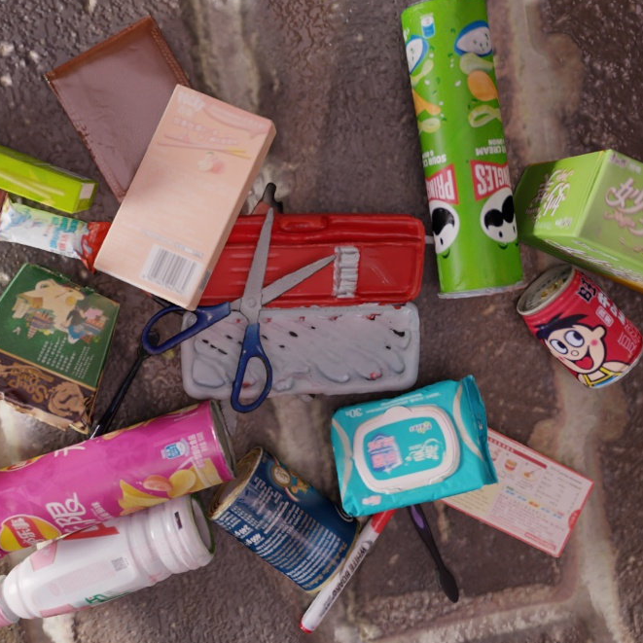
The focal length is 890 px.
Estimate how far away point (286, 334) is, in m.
0.72
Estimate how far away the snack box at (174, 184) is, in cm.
68.6
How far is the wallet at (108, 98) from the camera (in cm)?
72.0
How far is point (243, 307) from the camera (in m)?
0.75
